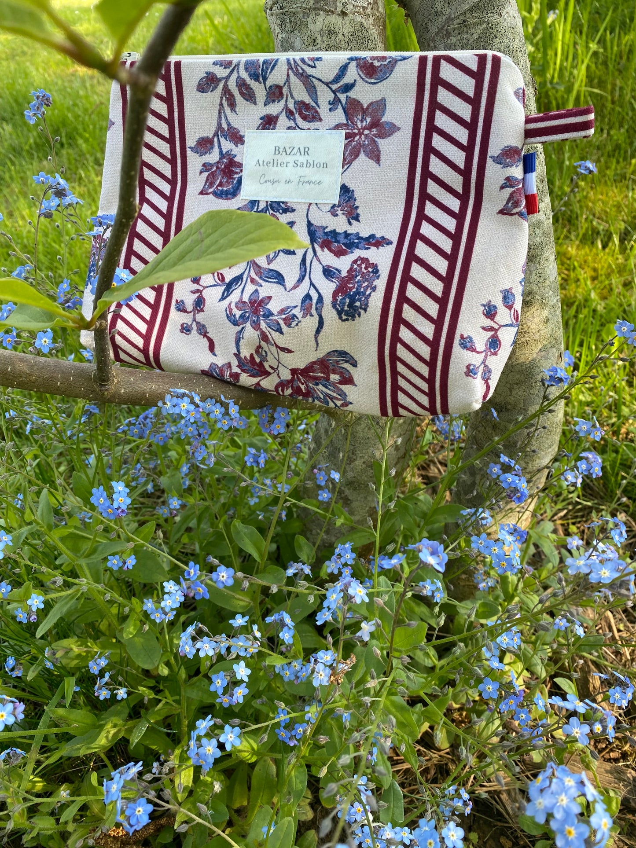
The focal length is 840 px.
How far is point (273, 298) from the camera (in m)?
0.502
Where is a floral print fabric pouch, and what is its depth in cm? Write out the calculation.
Position in the image: (368, 243)
Opposite edges: (97, 243), (533, 209)
Apparent size = √((533 − 97)² + (243 − 209)²) = 437 px
True size ≈ 25.5 cm
Depth = focal length × true size ÷ apparent size = 840 × 25.5 ÷ 437 = 49.0 cm
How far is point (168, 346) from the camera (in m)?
0.528
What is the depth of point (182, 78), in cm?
50.9
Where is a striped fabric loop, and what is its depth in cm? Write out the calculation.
Position in the image: (560, 126)
Opposite edges: (525, 132), (593, 119)
Apparent size = √((593 − 525)² + (132 − 119)²) = 69 px
True size ≈ 3.7 cm
Depth = focal length × true size ÷ apparent size = 840 × 3.7 ÷ 69 = 45.0 cm
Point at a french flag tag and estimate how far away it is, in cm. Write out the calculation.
Position in the image: (530, 183)
Opposite edges: (529, 153), (531, 214)
Apparent size = √((531 − 529)² + (214 − 153)²) = 61 px
True size ≈ 3.3 cm
Depth = focal length × true size ÷ apparent size = 840 × 3.3 ÷ 61 = 45.4 cm
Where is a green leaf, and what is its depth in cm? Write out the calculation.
Position in the image: (207, 250)
Opposite edges: (96, 306), (281, 221)
Apparent size = √((281 − 96)² + (306 − 221)²) = 204 px
True size ≈ 7.5 cm
Depth = focal length × true size ÷ apparent size = 840 × 7.5 ÷ 204 = 30.9 cm
